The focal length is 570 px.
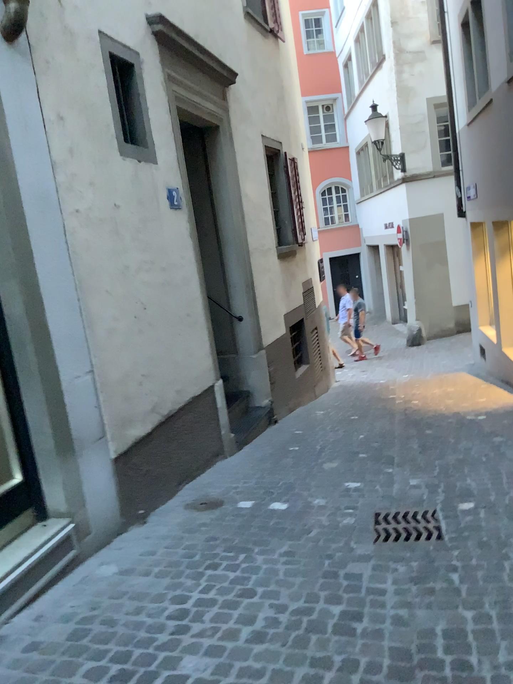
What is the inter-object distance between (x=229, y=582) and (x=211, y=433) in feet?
6.95

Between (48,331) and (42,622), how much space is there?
1.32 meters

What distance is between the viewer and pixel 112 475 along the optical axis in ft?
11.2

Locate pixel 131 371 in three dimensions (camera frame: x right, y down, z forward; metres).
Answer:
(-0.80, 0.24, 3.66)

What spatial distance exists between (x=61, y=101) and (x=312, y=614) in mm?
2898

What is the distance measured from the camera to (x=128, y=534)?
327 cm

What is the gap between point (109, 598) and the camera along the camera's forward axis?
2561 millimetres

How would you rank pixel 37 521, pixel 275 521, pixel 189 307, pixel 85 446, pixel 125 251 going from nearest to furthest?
pixel 37 521
pixel 85 446
pixel 275 521
pixel 125 251
pixel 189 307

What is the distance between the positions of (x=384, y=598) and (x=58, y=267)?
2267mm

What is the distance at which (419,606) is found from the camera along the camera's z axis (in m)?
2.37

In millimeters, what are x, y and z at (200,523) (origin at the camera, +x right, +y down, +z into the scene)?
(-327, 1129, 3391)

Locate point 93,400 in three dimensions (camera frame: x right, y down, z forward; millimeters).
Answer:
(-912, 374, 3203)

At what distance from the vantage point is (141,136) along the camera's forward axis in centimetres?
409

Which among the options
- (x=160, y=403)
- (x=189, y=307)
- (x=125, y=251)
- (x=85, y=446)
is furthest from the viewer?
(x=189, y=307)

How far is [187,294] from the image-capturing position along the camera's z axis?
4.57 metres

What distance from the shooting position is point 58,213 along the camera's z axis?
9.99ft

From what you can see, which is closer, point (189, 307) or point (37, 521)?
point (37, 521)

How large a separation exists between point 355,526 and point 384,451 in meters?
1.60

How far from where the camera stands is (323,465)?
4539 mm

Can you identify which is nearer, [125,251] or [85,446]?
[85,446]

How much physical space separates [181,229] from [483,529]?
3008 millimetres

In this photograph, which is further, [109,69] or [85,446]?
[109,69]

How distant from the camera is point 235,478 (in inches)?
168
